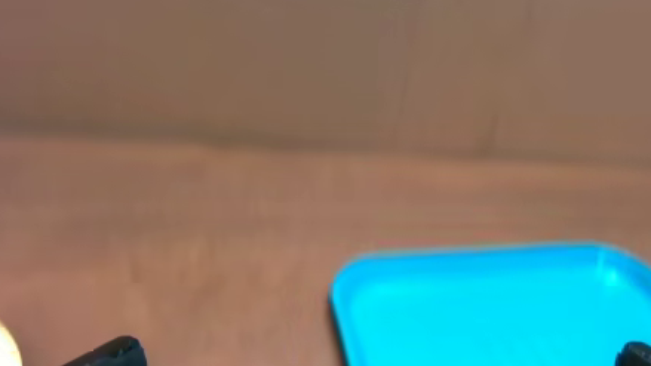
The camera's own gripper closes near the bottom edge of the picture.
estimated depth of the tray located at (485, 332): 14.3 inches.
hand lateral shift for the tray located at (485, 332): 3.2 inches to the right.
